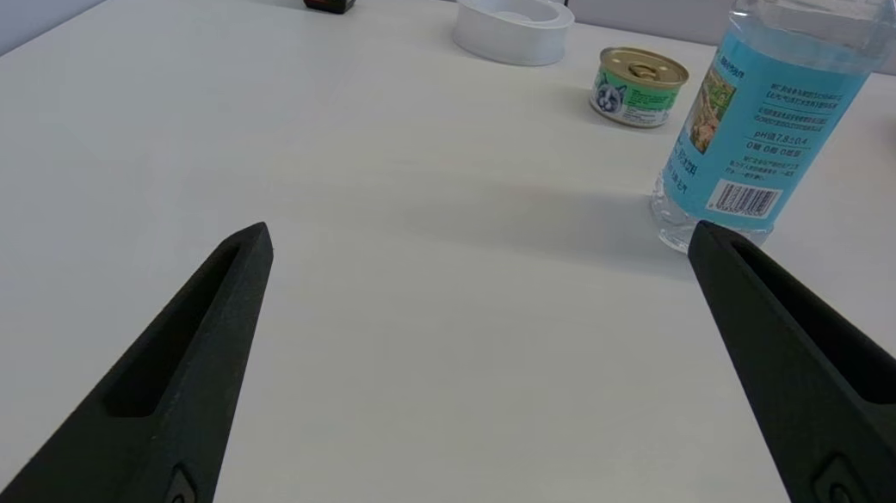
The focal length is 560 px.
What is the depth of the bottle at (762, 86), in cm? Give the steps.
Actual span ~ 6.1 cm
Edges: (715, 56), (831, 132)
Apparent span = sqrt((831 - 715)**2 + (132 - 56)**2) = 139 px
Distance = focal length * actual span / apparent span = 560 * 6.1 / 139 = 24.6 cm
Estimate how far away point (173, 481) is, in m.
0.073
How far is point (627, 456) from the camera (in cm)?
20.2
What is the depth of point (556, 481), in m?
0.191
